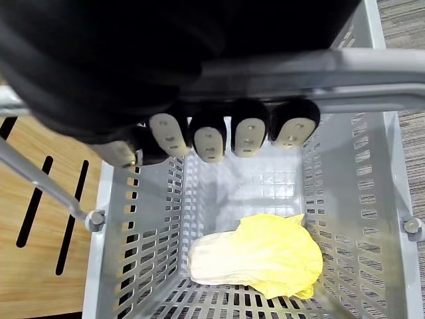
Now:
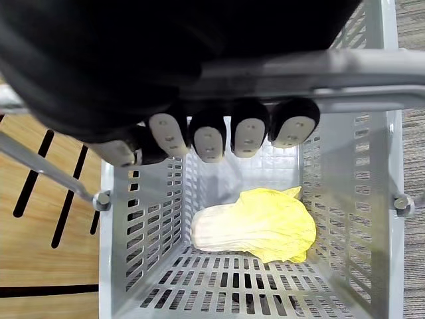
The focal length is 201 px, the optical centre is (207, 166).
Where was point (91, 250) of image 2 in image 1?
hidden
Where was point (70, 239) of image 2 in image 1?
[74, 264]
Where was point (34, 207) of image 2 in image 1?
[37, 236]
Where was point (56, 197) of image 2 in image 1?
[57, 223]
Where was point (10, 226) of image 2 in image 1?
[14, 257]
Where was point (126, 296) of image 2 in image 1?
out of view
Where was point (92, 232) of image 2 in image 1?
hidden
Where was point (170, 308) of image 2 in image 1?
out of view
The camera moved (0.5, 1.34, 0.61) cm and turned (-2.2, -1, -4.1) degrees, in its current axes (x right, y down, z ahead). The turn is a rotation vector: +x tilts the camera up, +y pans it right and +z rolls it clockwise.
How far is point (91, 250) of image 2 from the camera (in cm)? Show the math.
Match in image 1: hidden, so can't triangulate
Depth ≈ 44.3 cm
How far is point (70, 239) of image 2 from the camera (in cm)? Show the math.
Match in image 1: (74, 264)
Lens distortion: small
Without the rotation = (74, 264) rotated by (2.2, 1, 4.1) degrees = (75, 244)
Disparity in x = 75 − 70 = 5 px, too small to triangulate
Depth ≈ 40.0 cm
